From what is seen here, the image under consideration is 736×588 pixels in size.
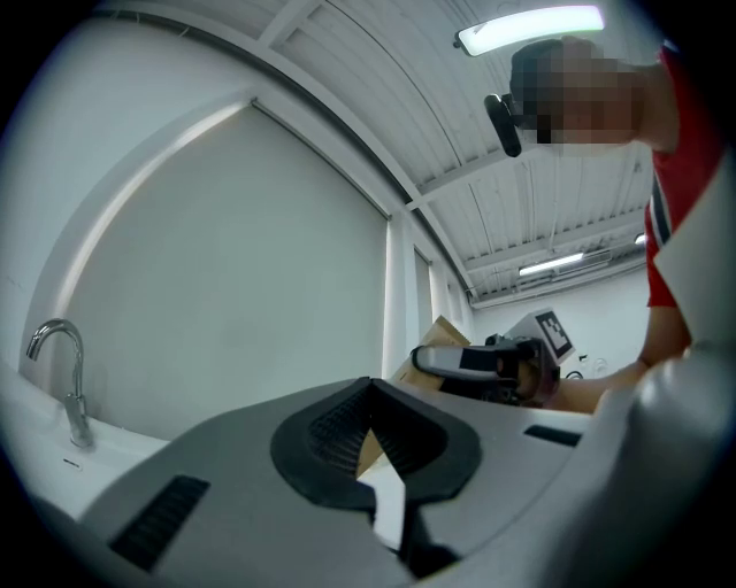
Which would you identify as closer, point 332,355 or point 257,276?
point 257,276

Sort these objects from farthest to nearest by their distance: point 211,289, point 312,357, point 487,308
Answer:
point 487,308, point 312,357, point 211,289

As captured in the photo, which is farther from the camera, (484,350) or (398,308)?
(398,308)

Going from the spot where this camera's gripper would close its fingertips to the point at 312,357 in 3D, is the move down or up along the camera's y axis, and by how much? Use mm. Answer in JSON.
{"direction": "down", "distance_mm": 248}

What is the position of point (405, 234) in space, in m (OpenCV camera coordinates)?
(0.331, -0.530, 1.504)

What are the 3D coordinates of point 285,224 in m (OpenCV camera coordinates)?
(-0.420, -0.350, 0.796)

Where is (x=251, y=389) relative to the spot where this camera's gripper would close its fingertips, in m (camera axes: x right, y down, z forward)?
(-0.441, 0.305, 0.411)

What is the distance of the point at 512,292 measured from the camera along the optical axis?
3123 mm

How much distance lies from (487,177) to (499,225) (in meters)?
0.823

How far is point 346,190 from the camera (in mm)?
1266

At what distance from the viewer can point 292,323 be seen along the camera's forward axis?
0.729 m

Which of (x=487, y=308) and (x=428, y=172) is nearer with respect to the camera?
(x=428, y=172)

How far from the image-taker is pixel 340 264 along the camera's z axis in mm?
1045

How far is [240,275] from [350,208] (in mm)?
947

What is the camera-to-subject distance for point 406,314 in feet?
3.914

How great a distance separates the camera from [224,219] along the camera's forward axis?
1.836 ft

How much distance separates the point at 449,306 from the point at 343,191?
1.728m

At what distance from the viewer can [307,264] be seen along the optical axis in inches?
33.71

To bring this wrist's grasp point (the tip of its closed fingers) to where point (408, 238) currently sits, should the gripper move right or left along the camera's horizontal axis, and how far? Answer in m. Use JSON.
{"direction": "right", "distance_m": 0.364}

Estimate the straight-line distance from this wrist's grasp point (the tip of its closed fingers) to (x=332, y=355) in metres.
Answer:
0.815

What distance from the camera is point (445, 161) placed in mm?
1353

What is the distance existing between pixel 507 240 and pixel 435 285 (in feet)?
4.631

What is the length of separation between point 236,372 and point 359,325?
698 millimetres

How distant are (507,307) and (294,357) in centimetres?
437.3

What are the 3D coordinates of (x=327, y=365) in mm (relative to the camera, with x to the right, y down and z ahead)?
(-207, 361, 813)

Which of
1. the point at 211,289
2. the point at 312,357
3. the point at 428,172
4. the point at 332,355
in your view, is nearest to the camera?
the point at 211,289

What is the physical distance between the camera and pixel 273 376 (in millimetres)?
601
